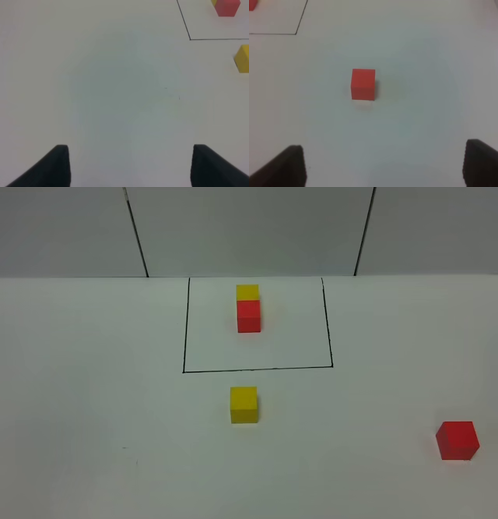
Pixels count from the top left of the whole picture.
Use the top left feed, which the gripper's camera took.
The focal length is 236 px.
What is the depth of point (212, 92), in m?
0.43
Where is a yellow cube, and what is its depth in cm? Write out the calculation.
Location: (243, 58)
Opposite edges: (241, 45), (241, 73)
Apparent span = 73 - 45 = 28 px
Physical span ≈ 5.2 cm
Depth = focal length * physical span / apparent span = 236 * 5.2 / 28 = 43.8 cm
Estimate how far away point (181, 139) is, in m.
0.37
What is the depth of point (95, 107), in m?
0.40
